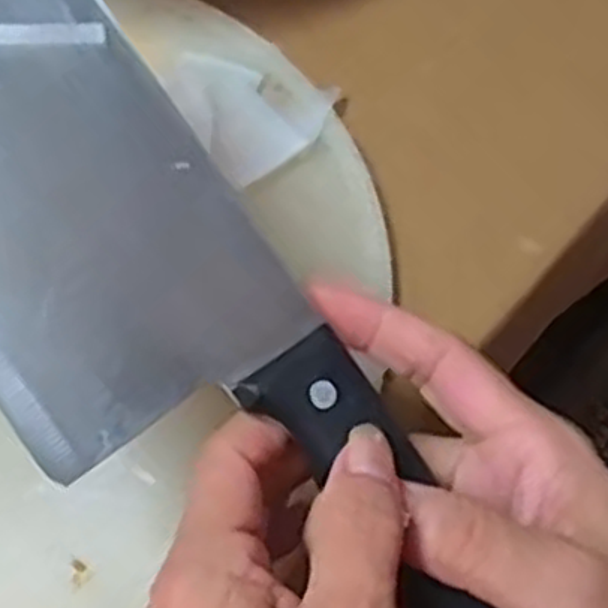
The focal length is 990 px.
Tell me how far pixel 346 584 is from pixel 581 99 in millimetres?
274

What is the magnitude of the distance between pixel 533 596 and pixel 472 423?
0.160ft

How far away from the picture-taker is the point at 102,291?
0.255 m

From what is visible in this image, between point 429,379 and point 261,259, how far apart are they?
0.184ft

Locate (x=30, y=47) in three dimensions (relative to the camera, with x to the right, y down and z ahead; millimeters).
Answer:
(-73, -69, 259)

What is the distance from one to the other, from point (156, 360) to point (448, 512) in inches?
3.25

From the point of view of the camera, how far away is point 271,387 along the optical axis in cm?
25.2

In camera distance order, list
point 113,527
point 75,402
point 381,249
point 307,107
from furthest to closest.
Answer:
point 307,107 → point 381,249 → point 113,527 → point 75,402

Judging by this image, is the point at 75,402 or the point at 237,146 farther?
the point at 237,146

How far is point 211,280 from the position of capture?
0.261 m

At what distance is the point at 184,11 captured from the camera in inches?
17.31

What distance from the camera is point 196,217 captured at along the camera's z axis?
26.2 centimetres

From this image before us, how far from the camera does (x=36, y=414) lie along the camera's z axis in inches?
9.68

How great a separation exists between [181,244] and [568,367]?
0.975 metres

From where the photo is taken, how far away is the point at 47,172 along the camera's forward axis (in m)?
0.256

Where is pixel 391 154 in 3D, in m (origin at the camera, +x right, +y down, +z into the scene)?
(0.035, -0.060, 0.398)

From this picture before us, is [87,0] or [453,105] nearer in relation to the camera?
[87,0]

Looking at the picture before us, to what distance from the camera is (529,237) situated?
37.7 cm

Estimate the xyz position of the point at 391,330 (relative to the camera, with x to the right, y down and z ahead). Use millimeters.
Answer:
(24, 7, 272)

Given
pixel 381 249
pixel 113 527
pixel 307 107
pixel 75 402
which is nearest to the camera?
pixel 75 402

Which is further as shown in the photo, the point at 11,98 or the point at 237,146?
the point at 237,146

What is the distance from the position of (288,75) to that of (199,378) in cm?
19.6

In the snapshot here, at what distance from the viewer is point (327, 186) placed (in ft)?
1.249
